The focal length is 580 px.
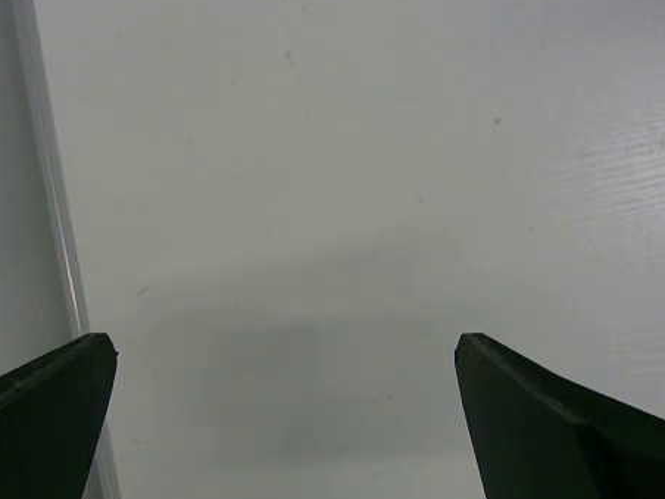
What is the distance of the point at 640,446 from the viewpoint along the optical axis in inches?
2.90

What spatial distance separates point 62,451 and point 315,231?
0.747 ft

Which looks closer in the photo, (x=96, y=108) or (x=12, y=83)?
(x=96, y=108)

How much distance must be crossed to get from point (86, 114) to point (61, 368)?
0.310 meters

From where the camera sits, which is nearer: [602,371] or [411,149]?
[602,371]

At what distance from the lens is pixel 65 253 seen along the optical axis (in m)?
0.421

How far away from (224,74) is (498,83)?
0.158 m

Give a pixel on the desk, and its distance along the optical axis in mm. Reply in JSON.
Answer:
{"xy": [390, 186], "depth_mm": 317}

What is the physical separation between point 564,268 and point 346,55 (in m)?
0.161

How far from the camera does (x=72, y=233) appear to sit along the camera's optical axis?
0.392 metres

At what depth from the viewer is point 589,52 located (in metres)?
0.283

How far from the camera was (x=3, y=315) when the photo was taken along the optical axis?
0.438m

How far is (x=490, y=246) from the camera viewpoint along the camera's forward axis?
30.1 centimetres

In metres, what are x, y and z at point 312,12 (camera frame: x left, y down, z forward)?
(0.011, -0.132, 0.328)

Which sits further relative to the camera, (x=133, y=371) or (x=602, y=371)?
(x=133, y=371)

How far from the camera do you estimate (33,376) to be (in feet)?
0.350

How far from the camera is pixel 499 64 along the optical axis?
297mm

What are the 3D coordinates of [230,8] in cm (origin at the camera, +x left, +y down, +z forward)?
(6.1, -14.3, 34.4)
